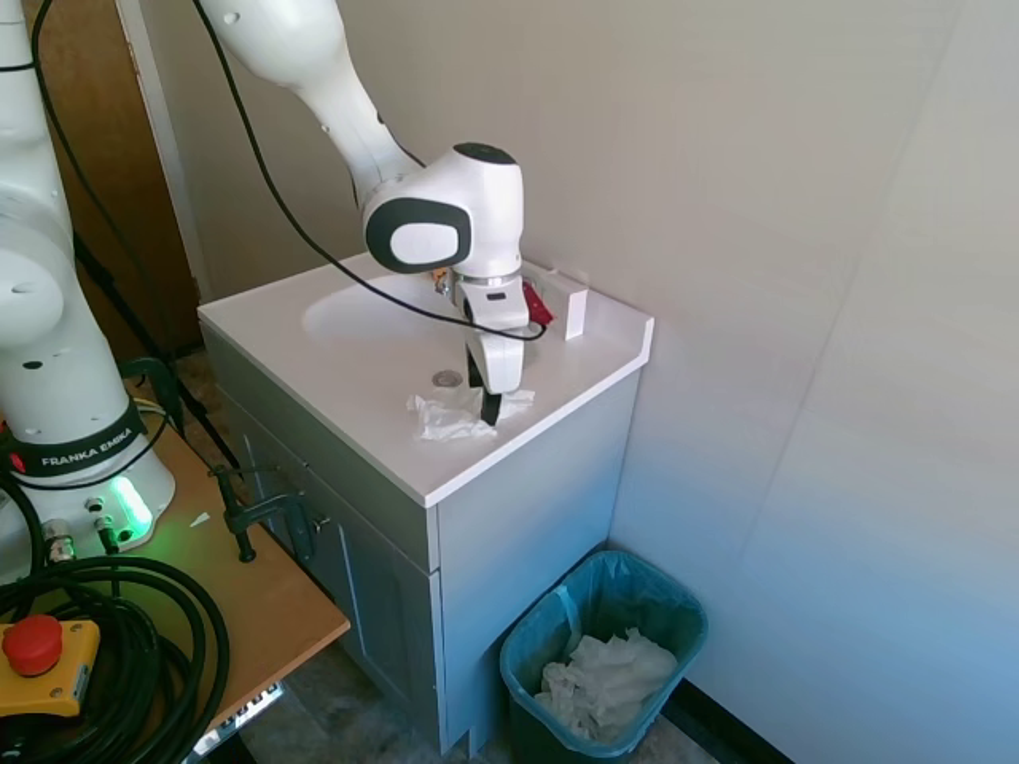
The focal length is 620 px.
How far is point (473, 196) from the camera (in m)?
0.648
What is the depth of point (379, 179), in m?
0.682
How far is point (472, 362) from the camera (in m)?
0.855
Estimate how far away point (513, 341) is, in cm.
70.0
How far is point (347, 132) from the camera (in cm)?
68.2
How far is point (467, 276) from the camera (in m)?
0.704
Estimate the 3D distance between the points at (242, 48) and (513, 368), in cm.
39.7
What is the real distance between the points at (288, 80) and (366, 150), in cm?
13.9
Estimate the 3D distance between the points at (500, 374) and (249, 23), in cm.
40.3
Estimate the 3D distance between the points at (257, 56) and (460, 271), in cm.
28.1
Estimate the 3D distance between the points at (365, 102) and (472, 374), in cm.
36.6
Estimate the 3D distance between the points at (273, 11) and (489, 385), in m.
0.407
